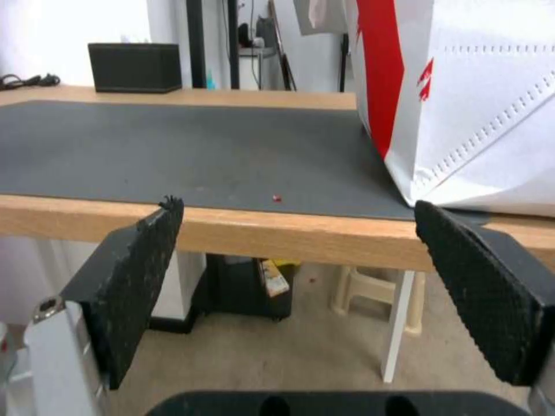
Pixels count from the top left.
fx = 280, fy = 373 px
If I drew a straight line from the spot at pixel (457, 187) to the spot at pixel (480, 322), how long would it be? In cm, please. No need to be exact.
Approximately 18 cm.
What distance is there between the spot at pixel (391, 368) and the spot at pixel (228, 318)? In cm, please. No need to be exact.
Approximately 69 cm.
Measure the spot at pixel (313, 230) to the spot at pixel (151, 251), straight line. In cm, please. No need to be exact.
Approximately 16 cm.
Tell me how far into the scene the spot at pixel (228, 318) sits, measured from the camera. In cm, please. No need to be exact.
Approximately 127 cm.
